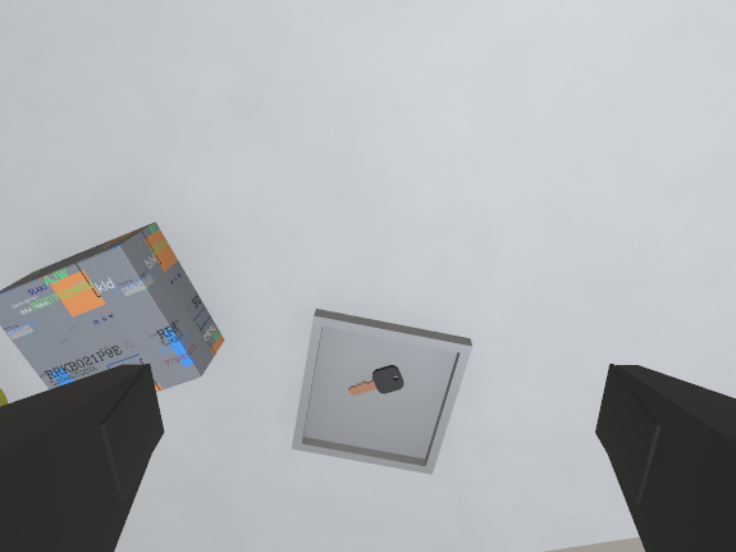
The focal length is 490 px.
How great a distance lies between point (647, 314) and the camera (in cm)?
33.2

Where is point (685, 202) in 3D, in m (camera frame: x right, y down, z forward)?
(0.197, -0.045, 0.300)

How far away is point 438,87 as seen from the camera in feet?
0.926

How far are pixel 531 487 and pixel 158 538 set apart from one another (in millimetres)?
327

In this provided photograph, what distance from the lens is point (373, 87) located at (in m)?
0.284

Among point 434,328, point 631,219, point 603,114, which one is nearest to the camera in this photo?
point 603,114

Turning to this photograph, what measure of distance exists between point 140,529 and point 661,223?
0.481 metres

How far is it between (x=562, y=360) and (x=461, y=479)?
0.429 feet

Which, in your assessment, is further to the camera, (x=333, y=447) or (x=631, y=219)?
(x=333, y=447)

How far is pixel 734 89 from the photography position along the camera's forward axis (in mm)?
273

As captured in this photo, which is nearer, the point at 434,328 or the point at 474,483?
the point at 434,328

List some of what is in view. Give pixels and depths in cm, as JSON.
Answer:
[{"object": "key", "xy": [380, 382], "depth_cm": 35.8}, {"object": "box", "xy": [110, 314], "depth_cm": 30.1}, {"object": "tray", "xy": [375, 415], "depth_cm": 37.4}]

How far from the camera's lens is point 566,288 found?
12.90 inches

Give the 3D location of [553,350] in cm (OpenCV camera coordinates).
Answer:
(13.1, 5.2, 34.7)

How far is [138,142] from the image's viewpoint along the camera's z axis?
1.003ft

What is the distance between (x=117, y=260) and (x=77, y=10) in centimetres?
14.2

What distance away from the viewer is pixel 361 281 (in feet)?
1.096

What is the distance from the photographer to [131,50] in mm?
284
